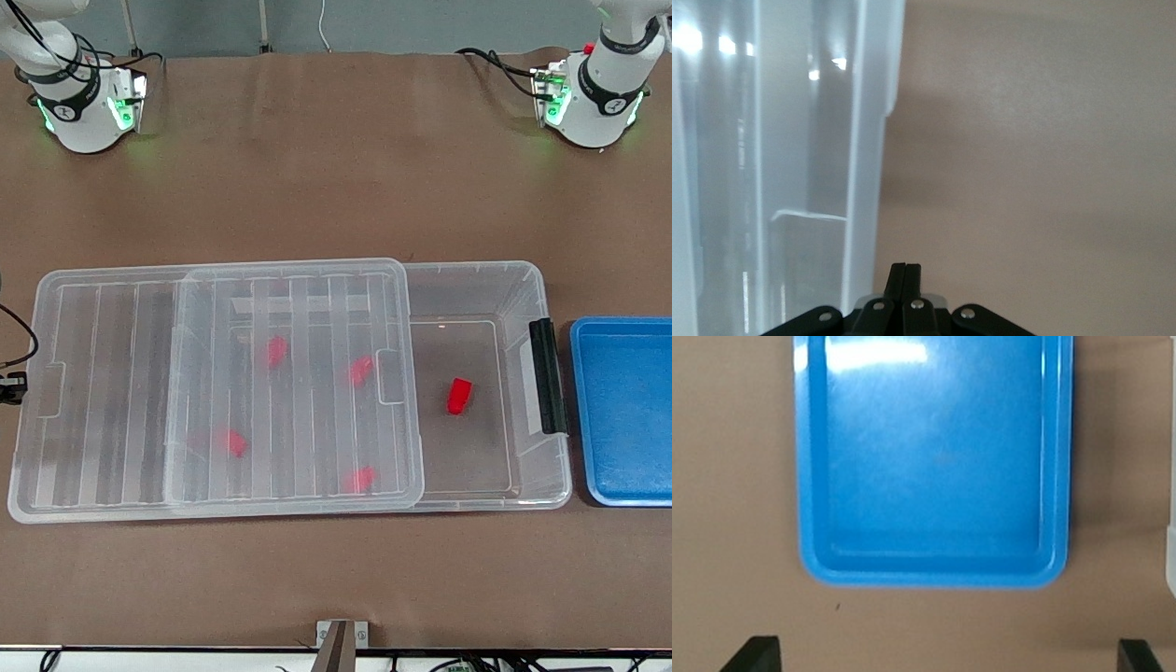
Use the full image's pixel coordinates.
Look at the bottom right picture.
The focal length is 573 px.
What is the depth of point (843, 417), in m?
0.573
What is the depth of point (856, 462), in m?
0.578
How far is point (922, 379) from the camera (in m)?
0.568
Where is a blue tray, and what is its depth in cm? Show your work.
Position in the image: (936, 429)
Edges: (796, 414), (1071, 414)
Size in the image = 1071 - 796 = 275 px
Physical size ≈ 26.6 cm
Depth = focal length * physical size / size in the image = 573 * 26.6 / 275 = 55.4 cm
